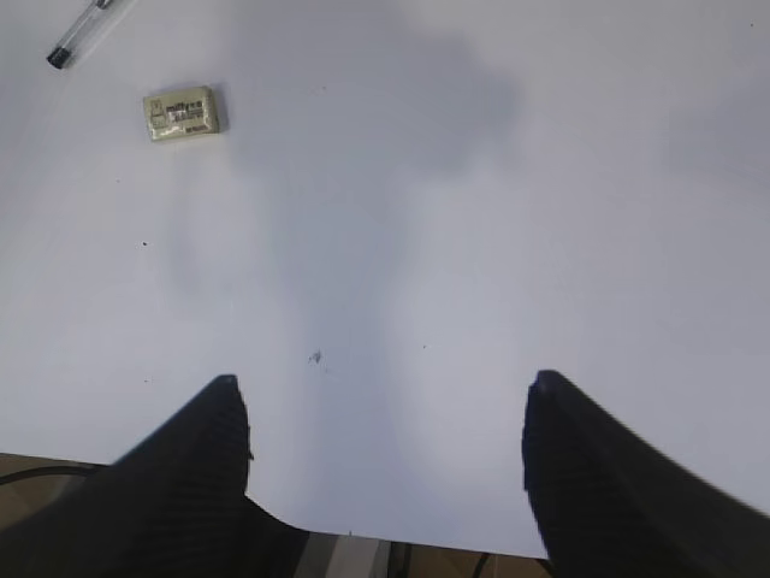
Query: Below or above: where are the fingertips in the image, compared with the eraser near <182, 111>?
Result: below
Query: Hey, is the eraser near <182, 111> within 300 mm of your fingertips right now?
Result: yes
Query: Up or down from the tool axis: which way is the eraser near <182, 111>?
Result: up
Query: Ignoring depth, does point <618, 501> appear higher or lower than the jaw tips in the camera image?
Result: lower
